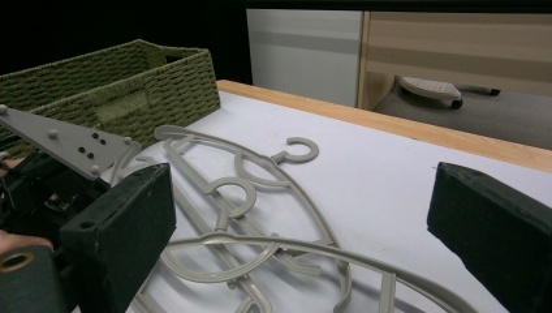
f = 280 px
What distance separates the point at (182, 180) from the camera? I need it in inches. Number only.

15.9

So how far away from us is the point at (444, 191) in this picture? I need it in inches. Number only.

3.6

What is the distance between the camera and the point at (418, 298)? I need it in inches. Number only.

9.5

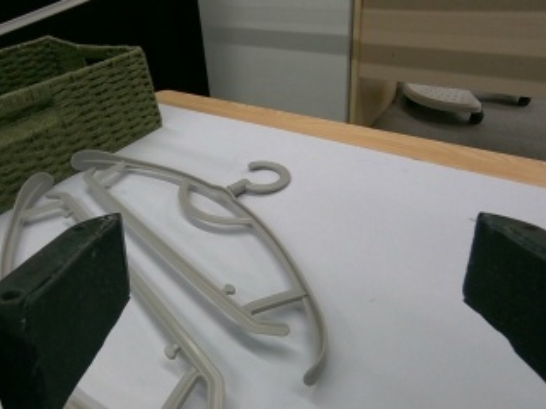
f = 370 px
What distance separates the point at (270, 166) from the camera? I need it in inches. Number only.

17.7

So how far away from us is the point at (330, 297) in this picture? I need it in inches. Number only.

11.6

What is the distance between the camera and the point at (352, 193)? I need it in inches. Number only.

15.8

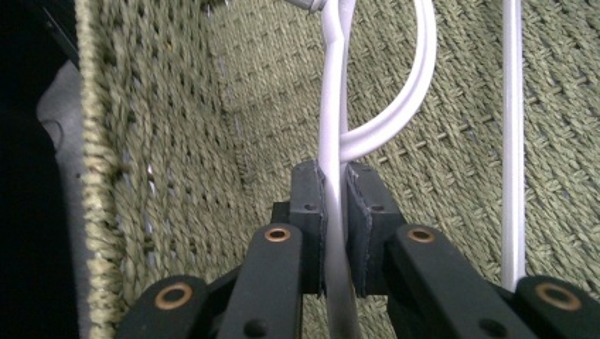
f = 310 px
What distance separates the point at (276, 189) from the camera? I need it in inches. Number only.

7.8

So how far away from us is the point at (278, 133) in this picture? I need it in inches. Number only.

8.2

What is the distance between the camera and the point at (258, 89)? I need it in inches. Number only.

8.7

